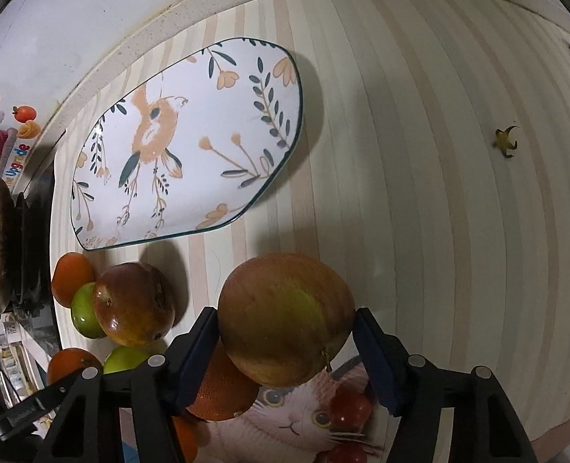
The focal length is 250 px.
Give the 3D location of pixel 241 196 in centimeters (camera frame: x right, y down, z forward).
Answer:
(-2.5, -2.0, 14.2)

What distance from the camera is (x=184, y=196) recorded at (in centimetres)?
17.1

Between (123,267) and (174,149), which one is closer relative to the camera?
(123,267)

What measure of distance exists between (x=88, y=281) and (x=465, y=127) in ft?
1.181

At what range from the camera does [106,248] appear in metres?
0.175

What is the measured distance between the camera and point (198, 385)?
0.073 metres

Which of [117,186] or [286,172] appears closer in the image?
[286,172]

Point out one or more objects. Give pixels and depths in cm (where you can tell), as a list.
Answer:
- speckled pale stone ledge (110, 65)
- cat-print mat (299, 423): 13.8 cm

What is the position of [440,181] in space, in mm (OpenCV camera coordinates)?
(94, -32, 126)

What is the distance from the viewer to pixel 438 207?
0.125m

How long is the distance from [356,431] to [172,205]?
214 mm

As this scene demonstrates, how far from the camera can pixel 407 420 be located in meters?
0.042

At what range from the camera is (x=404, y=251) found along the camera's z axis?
0.427ft

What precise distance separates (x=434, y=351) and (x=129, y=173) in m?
0.286

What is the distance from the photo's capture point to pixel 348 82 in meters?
0.148

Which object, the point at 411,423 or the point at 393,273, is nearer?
the point at 411,423

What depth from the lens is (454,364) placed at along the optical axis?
111 mm

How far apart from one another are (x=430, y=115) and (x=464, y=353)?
155mm
